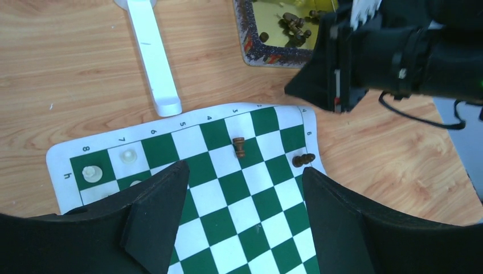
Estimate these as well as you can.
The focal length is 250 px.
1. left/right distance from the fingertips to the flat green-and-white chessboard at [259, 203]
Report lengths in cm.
1.8 centimetres to the right
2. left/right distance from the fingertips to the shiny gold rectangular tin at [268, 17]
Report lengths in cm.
3.2 centimetres to the right
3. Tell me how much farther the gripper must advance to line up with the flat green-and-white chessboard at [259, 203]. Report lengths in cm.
6.6 centimetres
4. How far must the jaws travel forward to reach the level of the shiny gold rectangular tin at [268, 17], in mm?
346 millimetres
